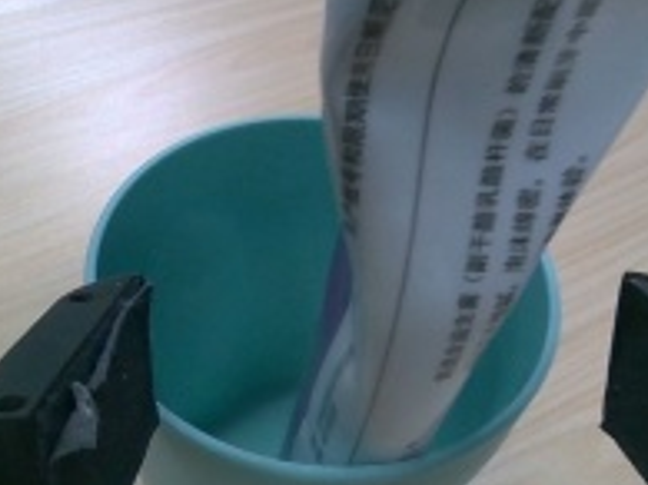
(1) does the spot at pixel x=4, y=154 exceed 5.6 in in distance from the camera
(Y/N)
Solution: Y.
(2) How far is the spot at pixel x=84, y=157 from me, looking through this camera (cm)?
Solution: From the lens, the spot at pixel x=84, y=157 is about 29 cm away.
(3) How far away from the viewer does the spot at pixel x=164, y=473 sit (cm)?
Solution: Along the camera's viewing axis, the spot at pixel x=164, y=473 is 11 cm out.
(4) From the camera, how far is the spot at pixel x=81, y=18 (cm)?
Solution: Measured from the camera, the spot at pixel x=81, y=18 is 36 cm away.
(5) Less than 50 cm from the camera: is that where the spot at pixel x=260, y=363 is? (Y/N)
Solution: Y.
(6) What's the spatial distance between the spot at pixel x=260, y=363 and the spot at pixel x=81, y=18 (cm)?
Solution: The estimated distance from the spot at pixel x=81, y=18 to the spot at pixel x=260, y=363 is 24 cm.
